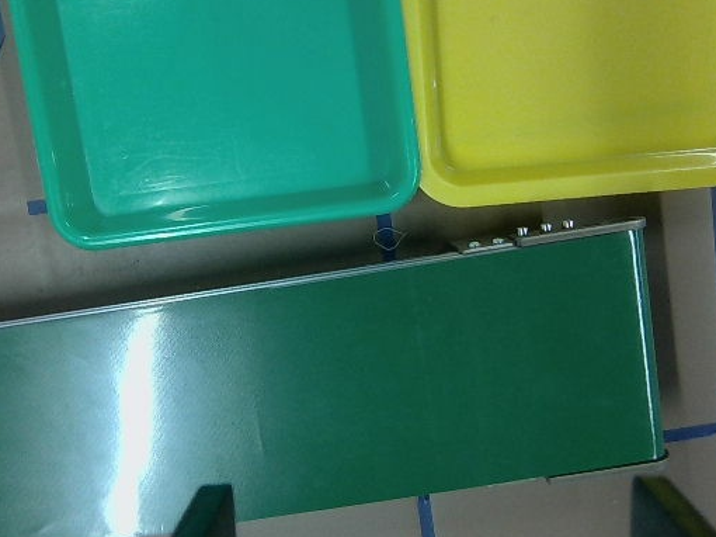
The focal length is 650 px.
| range to the spot at pixel (38, 444) | 419 millimetres |
| true distance the spot at pixel (38, 444) to the spot at pixel (545, 2) | 438 millimetres |
| depth of the spot at pixel (545, 2) | 434 millimetres |
| the spot at pixel (555, 380) or the spot at pixel (472, 518) farther away | the spot at pixel (472, 518) |
| depth at the spot at pixel (129, 7) | 442 millimetres |
| the spot at pixel (291, 55) z distance from camera | 443 millimetres |
